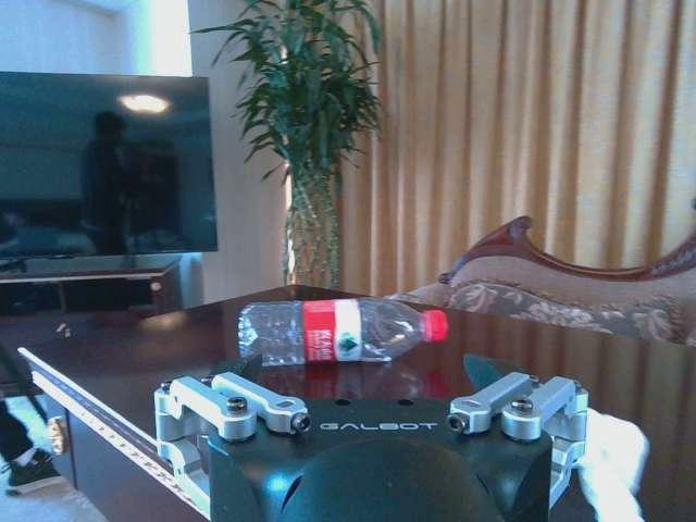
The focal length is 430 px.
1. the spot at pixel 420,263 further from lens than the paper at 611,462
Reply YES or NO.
YES
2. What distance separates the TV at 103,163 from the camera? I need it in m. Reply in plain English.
Its depth is about 2.19 m.
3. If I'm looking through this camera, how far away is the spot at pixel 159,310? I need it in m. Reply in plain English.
Estimated at 2.23 m.
